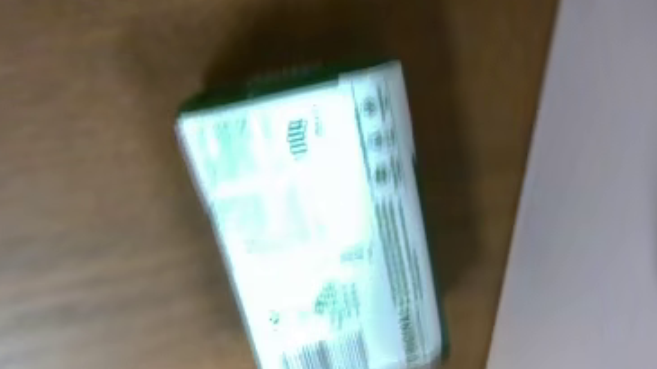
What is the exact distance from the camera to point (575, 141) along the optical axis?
15.1cm

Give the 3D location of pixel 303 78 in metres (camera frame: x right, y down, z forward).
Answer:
(-0.006, -0.027, 0.149)

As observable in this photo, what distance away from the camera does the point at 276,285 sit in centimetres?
15.5

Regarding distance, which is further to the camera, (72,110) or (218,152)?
(72,110)

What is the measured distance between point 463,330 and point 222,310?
8.1cm

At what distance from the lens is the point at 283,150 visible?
0.467ft

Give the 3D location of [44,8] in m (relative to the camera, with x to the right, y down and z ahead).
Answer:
(-0.072, -0.045, 0.156)

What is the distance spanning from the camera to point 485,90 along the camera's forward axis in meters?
0.17

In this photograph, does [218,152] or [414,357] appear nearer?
[218,152]

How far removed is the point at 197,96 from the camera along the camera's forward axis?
16.2cm

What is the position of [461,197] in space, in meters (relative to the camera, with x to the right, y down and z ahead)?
(0.042, 0.004, 0.179)

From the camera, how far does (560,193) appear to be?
6.19 inches

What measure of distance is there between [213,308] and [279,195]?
59 millimetres

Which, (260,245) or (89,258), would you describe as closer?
(260,245)

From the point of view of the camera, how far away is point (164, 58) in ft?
0.53

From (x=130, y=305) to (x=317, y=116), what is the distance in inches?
3.57

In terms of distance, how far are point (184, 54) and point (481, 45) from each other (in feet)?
0.27

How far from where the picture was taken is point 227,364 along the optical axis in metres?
0.19

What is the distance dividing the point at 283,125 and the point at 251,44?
3.3 cm

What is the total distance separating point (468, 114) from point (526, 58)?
0.02m

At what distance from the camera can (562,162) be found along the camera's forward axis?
0.16 metres
